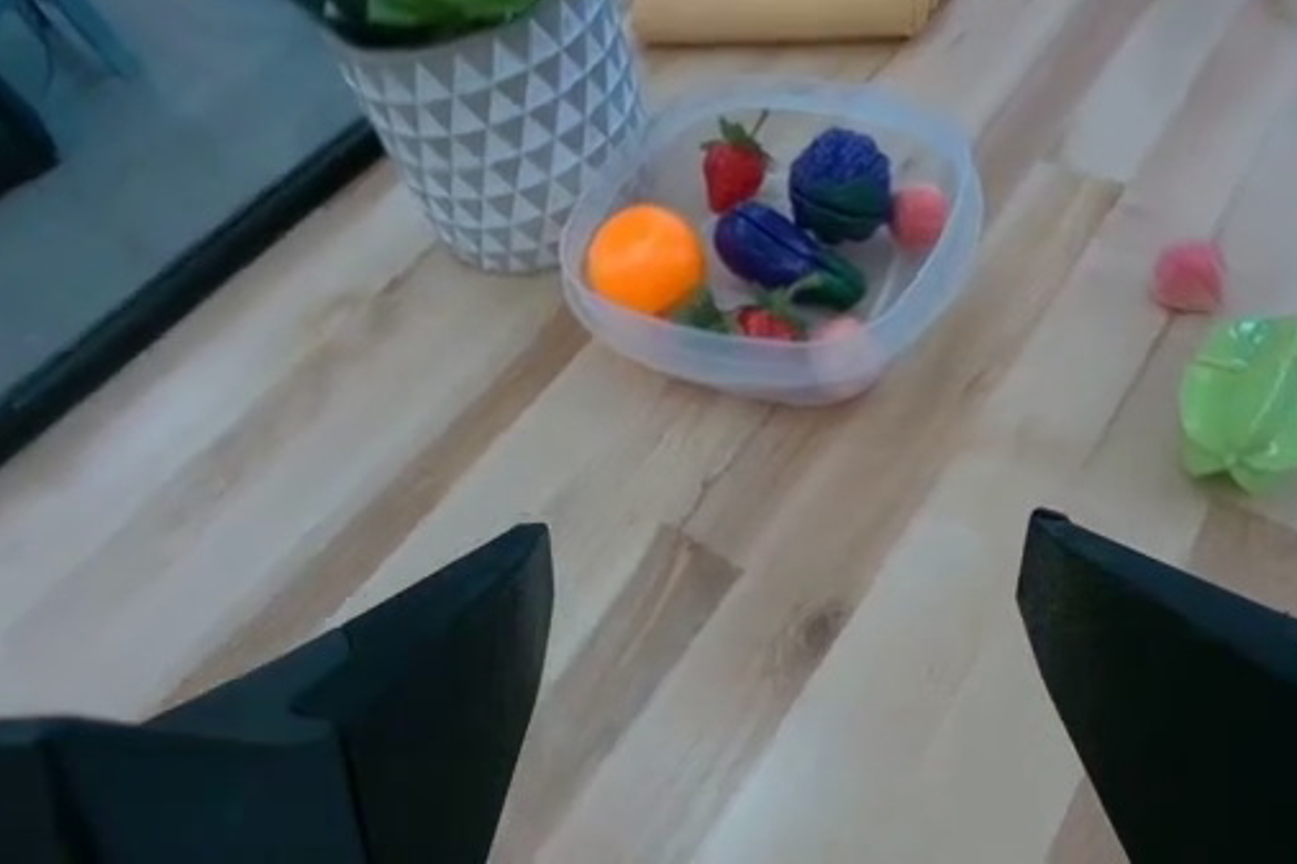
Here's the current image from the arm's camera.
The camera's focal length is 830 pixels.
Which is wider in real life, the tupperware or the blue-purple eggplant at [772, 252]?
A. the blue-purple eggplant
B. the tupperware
B

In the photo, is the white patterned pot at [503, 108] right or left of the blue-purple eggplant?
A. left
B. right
A

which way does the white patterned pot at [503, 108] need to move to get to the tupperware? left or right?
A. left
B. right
B

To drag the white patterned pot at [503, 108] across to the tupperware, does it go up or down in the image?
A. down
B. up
A

